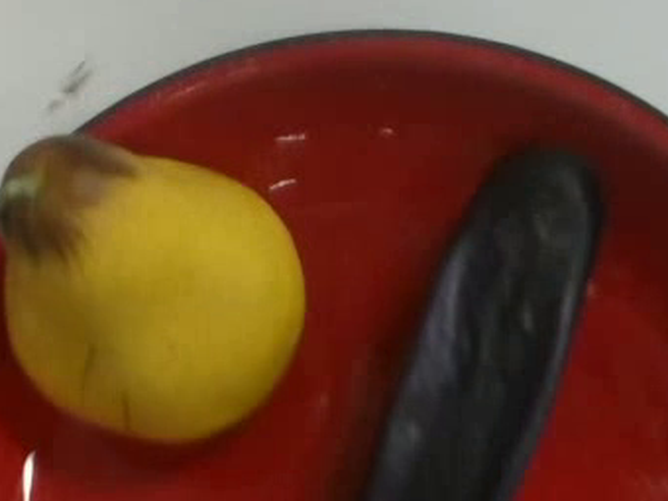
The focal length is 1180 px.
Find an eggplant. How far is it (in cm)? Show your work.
Position in the image: (464, 446)
Edges: (386, 430), (522, 477)
Size in the image = √((522 - 386)² + (477 - 430)²) = 144 px
Physical size ≈ 3.6 cm
Depth = focal length · physical size / size in the image = 1180 · 3.6 / 144 = 29.5 cm
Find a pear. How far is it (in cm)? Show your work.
Position in the image: (148, 299)
Edges: (103, 427), (172, 159)
Size in the image = √((172 - 103)² + (427 - 159)²) = 277 px
Physical size ≈ 7.0 cm
Depth = focal length · physical size / size in the image = 1180 · 7.0 / 277 = 29.8 cm
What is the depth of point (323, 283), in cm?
34.0
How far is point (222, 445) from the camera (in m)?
0.332
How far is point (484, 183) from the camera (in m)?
0.327
